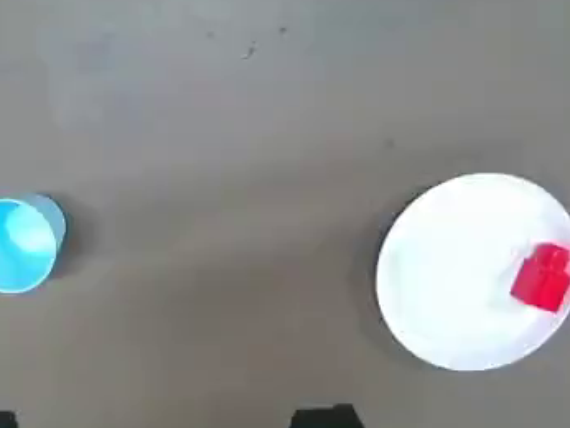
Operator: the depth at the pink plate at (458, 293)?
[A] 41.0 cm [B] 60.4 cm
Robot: [B]
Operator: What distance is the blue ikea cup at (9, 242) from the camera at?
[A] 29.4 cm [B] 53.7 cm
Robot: [B]
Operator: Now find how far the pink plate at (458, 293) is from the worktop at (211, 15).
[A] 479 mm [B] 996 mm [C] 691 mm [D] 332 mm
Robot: [D]
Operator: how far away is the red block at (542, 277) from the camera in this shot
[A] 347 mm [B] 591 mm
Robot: [B]
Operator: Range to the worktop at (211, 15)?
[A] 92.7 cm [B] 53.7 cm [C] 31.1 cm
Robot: [B]
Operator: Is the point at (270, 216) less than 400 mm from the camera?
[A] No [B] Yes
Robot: [A]
